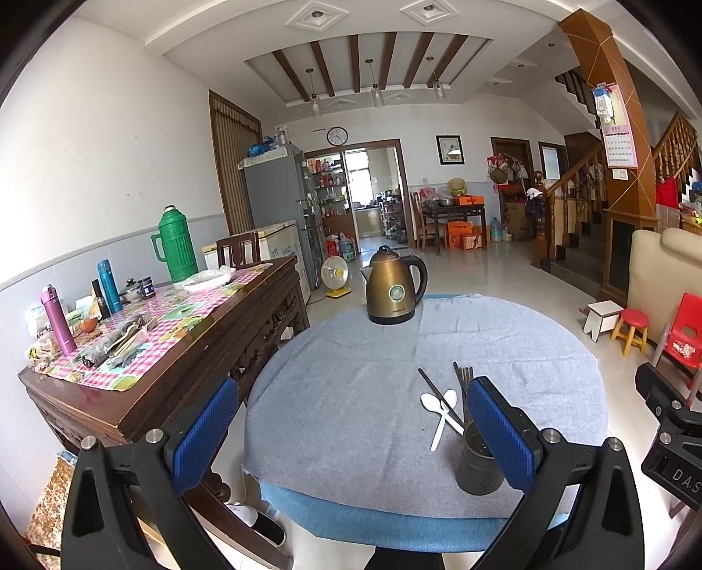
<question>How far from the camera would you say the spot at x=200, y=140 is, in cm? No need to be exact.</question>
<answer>approx. 191 cm</answer>
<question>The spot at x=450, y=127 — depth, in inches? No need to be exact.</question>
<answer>approx. 155 in</answer>
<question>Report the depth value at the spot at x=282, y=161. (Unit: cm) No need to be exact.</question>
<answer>approx. 276 cm</answer>
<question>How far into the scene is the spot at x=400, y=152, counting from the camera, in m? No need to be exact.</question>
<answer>approx. 4.23 m</answer>
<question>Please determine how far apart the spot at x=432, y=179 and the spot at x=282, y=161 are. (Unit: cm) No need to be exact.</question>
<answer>approx. 284 cm</answer>
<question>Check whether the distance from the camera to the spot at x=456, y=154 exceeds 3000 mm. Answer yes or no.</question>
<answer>yes</answer>
